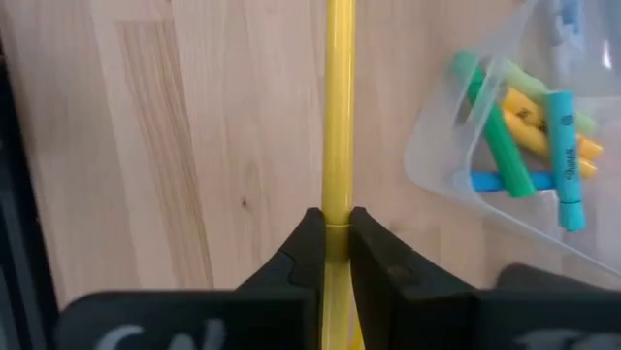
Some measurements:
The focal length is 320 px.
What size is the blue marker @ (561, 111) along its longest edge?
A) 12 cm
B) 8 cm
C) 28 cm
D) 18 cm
A
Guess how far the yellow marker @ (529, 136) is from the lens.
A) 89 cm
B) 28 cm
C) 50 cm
B
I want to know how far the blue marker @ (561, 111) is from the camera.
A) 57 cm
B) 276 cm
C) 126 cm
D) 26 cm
D
